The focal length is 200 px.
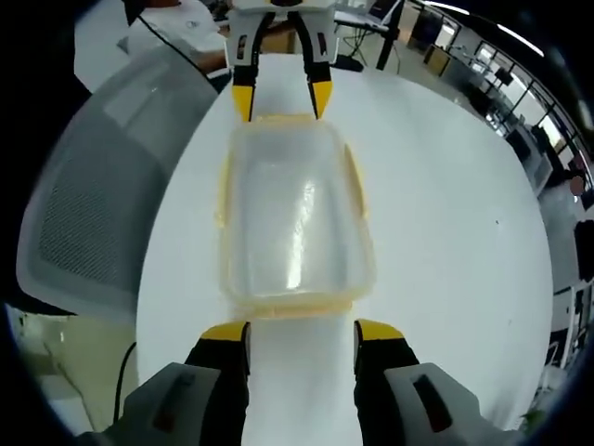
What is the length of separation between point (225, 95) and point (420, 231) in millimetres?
428

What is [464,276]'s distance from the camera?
211 mm

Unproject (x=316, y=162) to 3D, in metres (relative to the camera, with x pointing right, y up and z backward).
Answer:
(0.022, 0.088, -0.248)

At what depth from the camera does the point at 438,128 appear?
0.336 metres

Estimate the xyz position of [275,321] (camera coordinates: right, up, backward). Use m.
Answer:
(-0.025, -0.093, -0.182)

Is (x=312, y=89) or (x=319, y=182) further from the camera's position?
(x=319, y=182)

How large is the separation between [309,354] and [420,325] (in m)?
0.139

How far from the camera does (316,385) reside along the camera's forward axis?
0.159 m

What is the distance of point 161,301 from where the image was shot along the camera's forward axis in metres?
0.176

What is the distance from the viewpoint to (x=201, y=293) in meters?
0.186

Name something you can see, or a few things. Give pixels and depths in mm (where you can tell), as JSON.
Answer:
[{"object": "long white table", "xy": [445, 232], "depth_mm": 233}, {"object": "white shirt", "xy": [176, 23]}, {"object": "grey mesh-backed chair", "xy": [102, 186]}]

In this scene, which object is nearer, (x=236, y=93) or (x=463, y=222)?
(x=236, y=93)

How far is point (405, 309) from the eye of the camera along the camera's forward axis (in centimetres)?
19.2

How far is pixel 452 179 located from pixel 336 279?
29.4 cm

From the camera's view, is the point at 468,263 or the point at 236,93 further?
the point at 468,263

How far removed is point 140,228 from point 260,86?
348 mm

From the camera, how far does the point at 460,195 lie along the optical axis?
0.265m

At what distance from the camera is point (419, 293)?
200mm
